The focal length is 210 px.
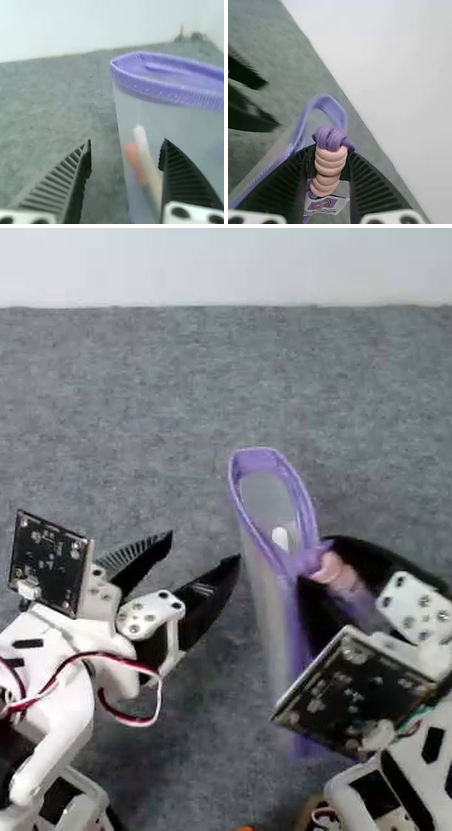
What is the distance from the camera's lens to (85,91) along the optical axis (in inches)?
17.06

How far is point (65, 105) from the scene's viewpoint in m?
0.394

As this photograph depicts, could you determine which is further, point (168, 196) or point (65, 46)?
point (65, 46)

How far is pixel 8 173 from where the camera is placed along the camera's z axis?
0.286m

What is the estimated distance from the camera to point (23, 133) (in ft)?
1.101

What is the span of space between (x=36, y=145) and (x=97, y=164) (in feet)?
0.324

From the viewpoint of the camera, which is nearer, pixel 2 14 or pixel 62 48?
pixel 2 14

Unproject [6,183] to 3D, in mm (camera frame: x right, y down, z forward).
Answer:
(-139, 94, 276)

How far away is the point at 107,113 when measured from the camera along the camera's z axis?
40.1 cm

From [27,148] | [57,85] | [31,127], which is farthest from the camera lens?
[57,85]

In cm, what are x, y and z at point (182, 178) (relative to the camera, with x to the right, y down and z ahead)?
(3.1, 3.0, 9.5)

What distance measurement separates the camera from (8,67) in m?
0.440

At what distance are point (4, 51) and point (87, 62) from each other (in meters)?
0.179

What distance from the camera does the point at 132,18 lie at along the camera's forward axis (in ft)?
1.817

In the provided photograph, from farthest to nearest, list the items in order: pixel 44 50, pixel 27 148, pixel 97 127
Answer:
1. pixel 44 50
2. pixel 97 127
3. pixel 27 148

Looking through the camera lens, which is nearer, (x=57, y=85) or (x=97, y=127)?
(x=97, y=127)

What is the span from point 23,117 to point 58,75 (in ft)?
0.444

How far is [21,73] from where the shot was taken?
1.432 feet

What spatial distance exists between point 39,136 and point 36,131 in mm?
13

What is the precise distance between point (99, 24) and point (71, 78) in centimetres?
16.2

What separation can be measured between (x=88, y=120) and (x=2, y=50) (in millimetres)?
240

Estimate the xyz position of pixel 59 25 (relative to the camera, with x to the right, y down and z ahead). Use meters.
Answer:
(-0.116, -0.190, 0.463)

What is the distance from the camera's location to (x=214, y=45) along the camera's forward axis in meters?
0.712
